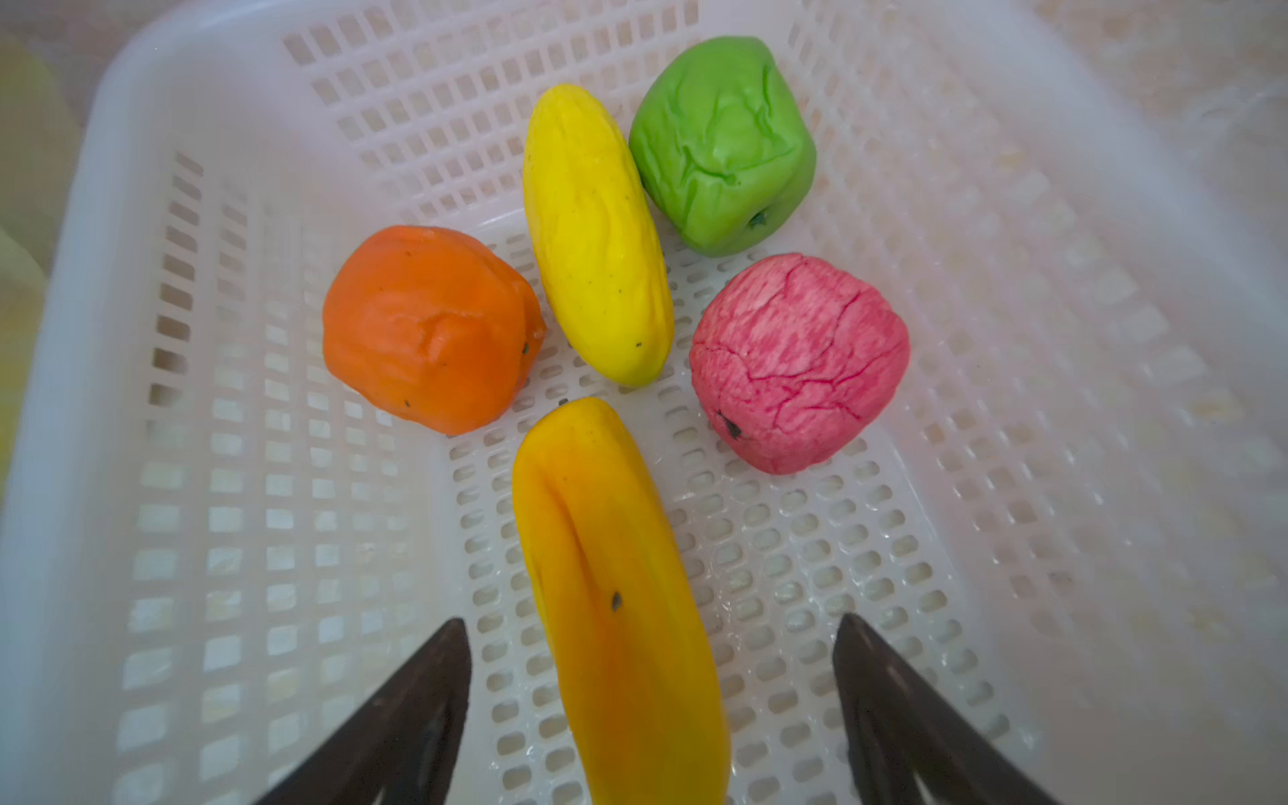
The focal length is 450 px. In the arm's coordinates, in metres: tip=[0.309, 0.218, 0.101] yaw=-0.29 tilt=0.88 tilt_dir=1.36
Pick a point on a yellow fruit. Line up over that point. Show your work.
Yellow fruit: at (597, 247)
Spot straight below the gripper: (656, 628)
Error right in the image ≈ -0.019 m
Error up in the image ≈ 0.116 m
Image right, in the arm's axes = (cos(yaw), sin(yaw)) = (cos(-0.29), sin(-0.29)) = (0.958, -0.286)
Image up, in the arm's axes = (-sin(yaw), cos(yaw)) = (0.286, 0.958)
Move = error right × image right + error up × image up = -0.019 × (0.958, -0.286) + 0.116 × (0.286, 0.958) = (0.015, 0.117) m
Target = tip + move = (0.309, 0.218) + (0.015, 0.117) = (0.324, 0.335) m
Distance to move = √(0.015² + 0.117²) = 0.118 m
Lined up already (within 0.02 m)? 0.118 ≥ 0.02, so no
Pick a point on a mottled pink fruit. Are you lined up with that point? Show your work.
Mottled pink fruit: at (798, 356)
Spot straight below the gripper: (656, 628)
Error right in the image ≈ 0.044 m
Error up in the image ≈ 0.069 m
Image right, in the arm's axes = (cos(yaw), sin(yaw)) = (cos(-0.29), sin(-0.29)) = (0.958, -0.286)
Image up, in the arm's axes = (-sin(yaw), cos(yaw)) = (0.286, 0.958)
Move = error right × image right + error up × image up = 0.044 × (0.958, -0.286) + 0.069 × (0.286, 0.958) = (0.062, 0.054) m
Target = tip + move = (0.309, 0.218) + (0.062, 0.054) = (0.371, 0.272) m
Distance to move = √(0.062² + 0.054²) = 0.082 m
Lined up (within 0.02 m)? 0.082 ≥ 0.02, so no
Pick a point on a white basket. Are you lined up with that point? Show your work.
White basket: at (248, 534)
Spot straight below the gripper: (656, 628)
Error right in the image ≈ -0.112 m
Error up in the image ≈ 0.023 m
Image right, in the arm's axes = (cos(yaw), sin(yaw)) = (cos(-0.29), sin(-0.29)) = (0.958, -0.286)
Image up, in the arm's axes = (-sin(yaw), cos(yaw)) = (0.286, 0.958)
Move = error right × image right + error up × image up = -0.112 × (0.958, -0.286) + 0.023 × (0.286, 0.958) = (-0.101, 0.054) m
Target = tip + move = (0.309, 0.218) + (-0.101, 0.054) = (0.208, 0.272) m
Distance to move = √((-0.101)² + 0.054²) = 0.115 m
Lined up (within 0.02 m)? 0.115 ≥ 0.02, so no
